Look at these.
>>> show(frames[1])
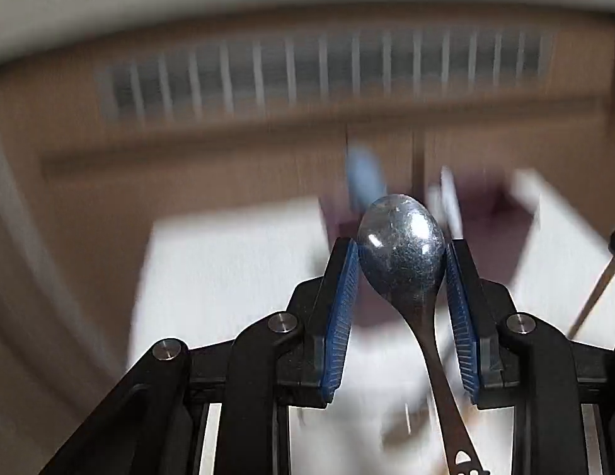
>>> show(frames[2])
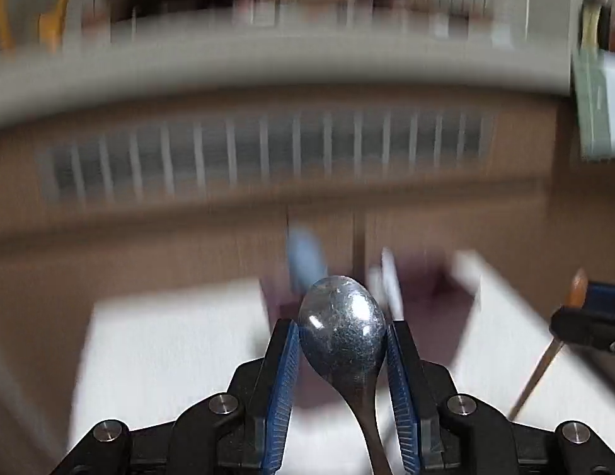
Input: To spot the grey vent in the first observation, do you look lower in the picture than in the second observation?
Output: no
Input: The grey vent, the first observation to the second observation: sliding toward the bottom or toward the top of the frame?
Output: toward the bottom
